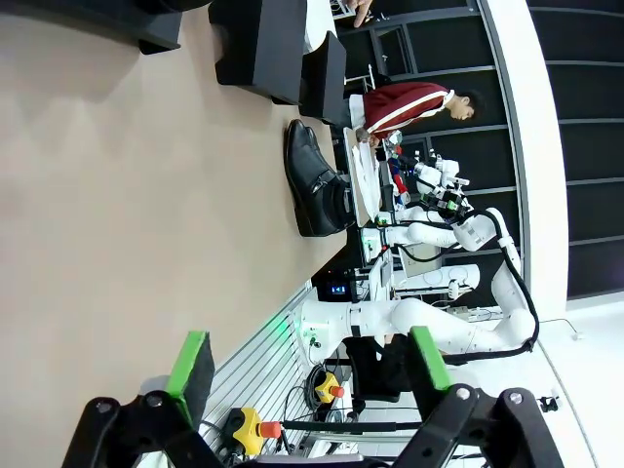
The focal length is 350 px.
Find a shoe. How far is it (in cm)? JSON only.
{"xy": [317, 187], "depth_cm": 75.2}
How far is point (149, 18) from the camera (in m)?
0.270
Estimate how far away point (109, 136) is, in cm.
30.9
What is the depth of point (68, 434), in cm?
21.7
